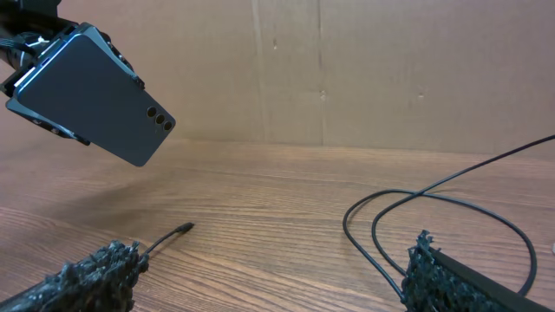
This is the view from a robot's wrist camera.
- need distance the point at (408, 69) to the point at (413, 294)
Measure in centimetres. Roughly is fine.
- 53 centimetres
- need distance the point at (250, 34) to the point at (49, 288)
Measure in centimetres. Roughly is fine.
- 63 centimetres
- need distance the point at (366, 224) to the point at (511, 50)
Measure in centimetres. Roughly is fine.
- 39 centimetres
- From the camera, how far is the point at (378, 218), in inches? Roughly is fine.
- 16 inches
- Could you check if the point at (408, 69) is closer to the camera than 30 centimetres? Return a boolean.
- false
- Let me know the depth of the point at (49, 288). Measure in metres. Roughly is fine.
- 0.06 metres
